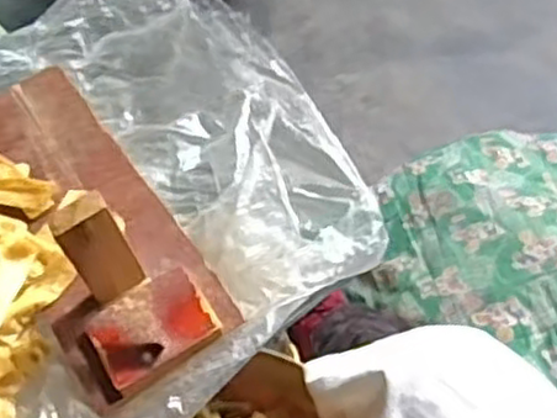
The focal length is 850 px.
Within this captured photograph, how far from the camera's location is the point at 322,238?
63.6cm

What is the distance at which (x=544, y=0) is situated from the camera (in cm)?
138.8

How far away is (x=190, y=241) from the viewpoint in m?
0.660

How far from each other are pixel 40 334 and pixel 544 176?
751mm

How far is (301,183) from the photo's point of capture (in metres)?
0.665

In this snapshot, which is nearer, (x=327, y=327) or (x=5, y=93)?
(x=5, y=93)

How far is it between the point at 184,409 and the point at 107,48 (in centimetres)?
38.0

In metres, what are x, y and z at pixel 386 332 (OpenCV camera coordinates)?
(0.114, 0.130, 0.892)

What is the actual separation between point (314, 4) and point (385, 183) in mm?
491

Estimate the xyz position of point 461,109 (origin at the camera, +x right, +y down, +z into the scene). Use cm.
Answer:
(28.4, -15.5, 130.5)

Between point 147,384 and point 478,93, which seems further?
point 478,93

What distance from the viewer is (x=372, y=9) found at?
4.880 feet

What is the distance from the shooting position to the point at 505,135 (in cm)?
121.4

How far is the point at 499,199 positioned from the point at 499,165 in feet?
0.313

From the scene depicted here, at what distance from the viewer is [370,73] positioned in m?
1.408

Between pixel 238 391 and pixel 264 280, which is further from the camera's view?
pixel 238 391

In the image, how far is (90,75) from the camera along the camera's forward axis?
810mm

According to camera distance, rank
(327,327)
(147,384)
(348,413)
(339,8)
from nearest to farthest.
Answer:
(147,384) < (348,413) < (327,327) < (339,8)

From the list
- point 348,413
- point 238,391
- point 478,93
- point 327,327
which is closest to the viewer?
point 348,413

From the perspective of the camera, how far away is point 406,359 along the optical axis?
643 mm

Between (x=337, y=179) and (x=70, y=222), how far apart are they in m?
0.211

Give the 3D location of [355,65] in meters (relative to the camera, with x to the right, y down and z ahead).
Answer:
(0.130, -0.241, 1.428)

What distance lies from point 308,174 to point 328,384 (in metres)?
0.169
